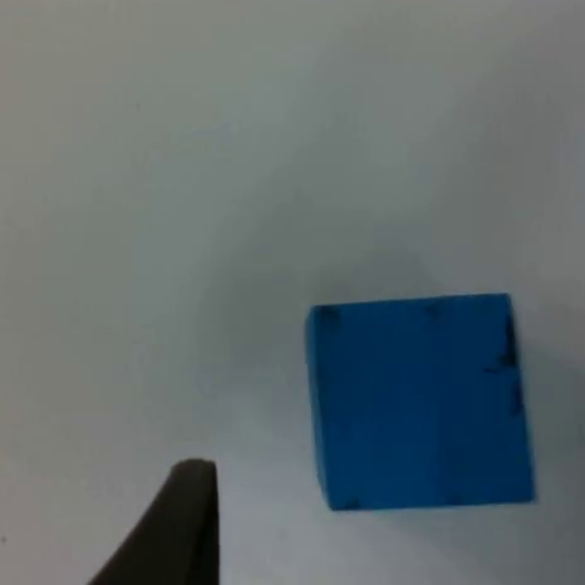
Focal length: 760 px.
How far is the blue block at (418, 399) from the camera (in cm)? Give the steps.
True span ≈ 4.9 cm
Edges: (412, 300), (426, 506)
Apparent span = √((426 − 412)² + (506 − 300)²) = 206 px
Depth = focal length × true span ÷ apparent span = 760 × 4.9 ÷ 206 = 18.1 cm
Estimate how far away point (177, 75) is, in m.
0.248
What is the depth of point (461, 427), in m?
0.181
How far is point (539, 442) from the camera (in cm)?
23.1
